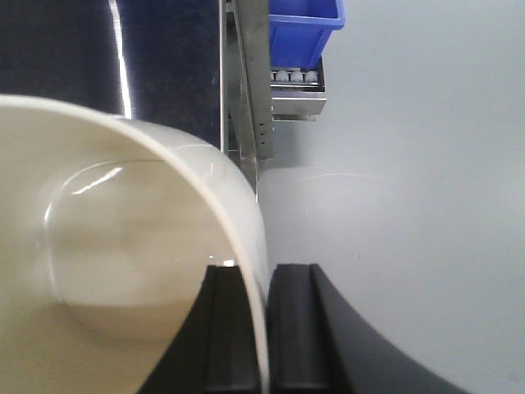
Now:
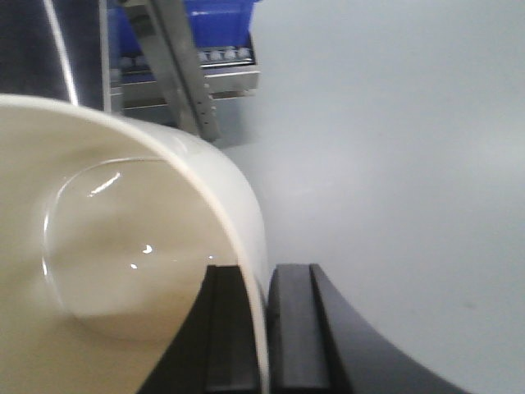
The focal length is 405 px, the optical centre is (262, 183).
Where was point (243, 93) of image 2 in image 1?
[304, 118]
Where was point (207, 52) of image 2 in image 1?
[275, 72]
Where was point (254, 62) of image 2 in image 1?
[320, 87]
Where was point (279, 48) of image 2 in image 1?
[347, 70]
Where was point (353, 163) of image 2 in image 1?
[410, 208]
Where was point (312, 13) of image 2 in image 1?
[389, 38]
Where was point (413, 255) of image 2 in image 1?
[462, 321]
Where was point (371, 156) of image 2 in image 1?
[430, 203]
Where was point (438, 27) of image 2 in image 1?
[524, 72]
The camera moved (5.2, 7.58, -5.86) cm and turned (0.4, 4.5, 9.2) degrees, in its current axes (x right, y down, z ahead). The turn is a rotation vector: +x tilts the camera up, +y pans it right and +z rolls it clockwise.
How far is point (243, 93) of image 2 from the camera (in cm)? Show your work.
In image 1: (304, 118)
Lens distortion: small
Without the rotation = (304, 118) rotated by (-0.4, -4.5, -9.2) degrees = (262, 118)
Shift in y = 118 - 93 = 25 px
Pixels from centre = 118 - 183 = -65 px
Depth = (focal length × move down - pixels from centre × move ahead) / shift = (405 × 7.58 - (-65) × (-5.86)) / 25 = (3069.9 - 380.9) / 25 = 2689 / 25 = 107.6 cm
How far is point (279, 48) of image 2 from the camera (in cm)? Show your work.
In image 1: (347, 70)
Lens distortion: small
Without the rotation = (347, 70) rotated by (-0.4, -4.5, -9.2) degrees = (296, 65)
Shift in x = 296 - 279 = 17 px
Pixels from centre = 296 - 262 = 34 px
Depth = (focal length × move right - pixels from centre × move ahead) / shift = (405 × 5.2 - 34 × (-5.86)) / 17 = (2106 - (-199.24)) / 17 = 2305.24 / 17 = 135.6 cm
